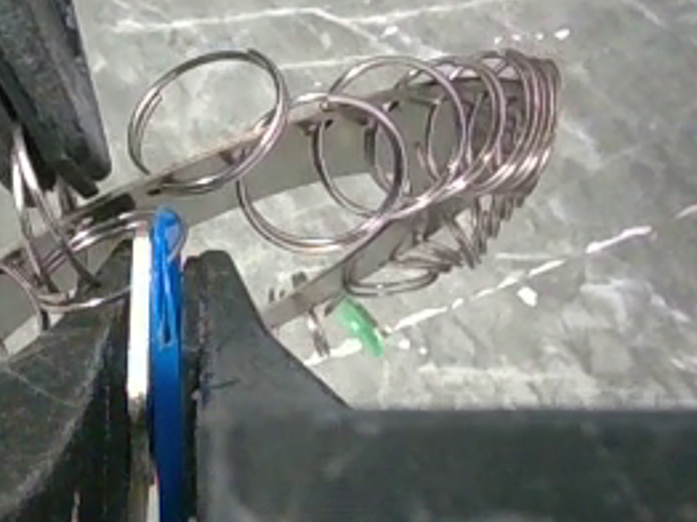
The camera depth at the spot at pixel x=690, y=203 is 50.1 cm.
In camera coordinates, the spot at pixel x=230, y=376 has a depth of 9.5 cm.
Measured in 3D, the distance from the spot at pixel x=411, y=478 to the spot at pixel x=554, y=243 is 47.6 cm.
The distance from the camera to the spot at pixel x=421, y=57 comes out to 52.0 cm.
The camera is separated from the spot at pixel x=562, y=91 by 51.3 cm.
